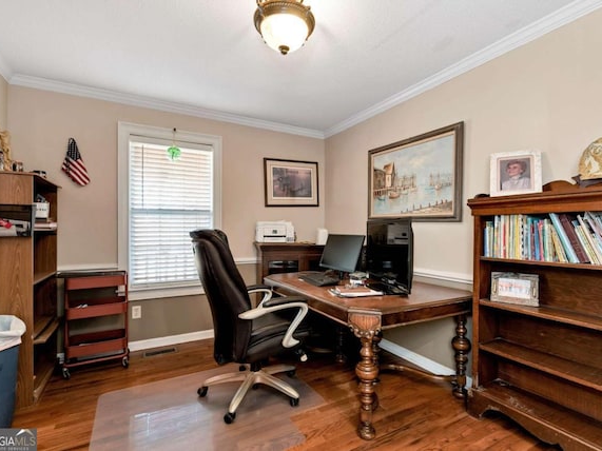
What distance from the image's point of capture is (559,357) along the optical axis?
5.86 ft

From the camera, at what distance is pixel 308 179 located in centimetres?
401

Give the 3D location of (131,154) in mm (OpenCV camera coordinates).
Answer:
(-1686, -708, 3098)

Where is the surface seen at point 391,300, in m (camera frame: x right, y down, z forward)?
(0.58, 0.48, 1.94)

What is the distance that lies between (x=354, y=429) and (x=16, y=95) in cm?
369

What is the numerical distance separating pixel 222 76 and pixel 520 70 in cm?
221

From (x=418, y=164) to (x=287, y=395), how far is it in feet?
7.09

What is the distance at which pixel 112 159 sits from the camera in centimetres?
301

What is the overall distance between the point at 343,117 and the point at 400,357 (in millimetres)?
2610

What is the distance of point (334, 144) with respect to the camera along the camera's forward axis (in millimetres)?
3943

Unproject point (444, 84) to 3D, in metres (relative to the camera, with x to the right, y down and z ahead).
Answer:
(1.19, -1.16, 2.52)

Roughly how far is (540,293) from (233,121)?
3.24 metres

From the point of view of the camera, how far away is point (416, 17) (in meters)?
1.85

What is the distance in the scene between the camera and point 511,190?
1.97 meters

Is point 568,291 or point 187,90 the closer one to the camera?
point 568,291

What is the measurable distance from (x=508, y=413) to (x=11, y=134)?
4.21m

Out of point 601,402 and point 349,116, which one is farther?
point 349,116

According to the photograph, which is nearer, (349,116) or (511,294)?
(511,294)

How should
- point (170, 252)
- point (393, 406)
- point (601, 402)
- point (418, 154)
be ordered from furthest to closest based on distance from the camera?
point (170, 252), point (418, 154), point (393, 406), point (601, 402)

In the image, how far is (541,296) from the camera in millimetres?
1873

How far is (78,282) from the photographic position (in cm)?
259

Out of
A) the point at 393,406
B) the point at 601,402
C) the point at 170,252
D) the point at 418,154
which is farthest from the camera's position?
the point at 170,252

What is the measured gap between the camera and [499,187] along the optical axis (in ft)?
6.68
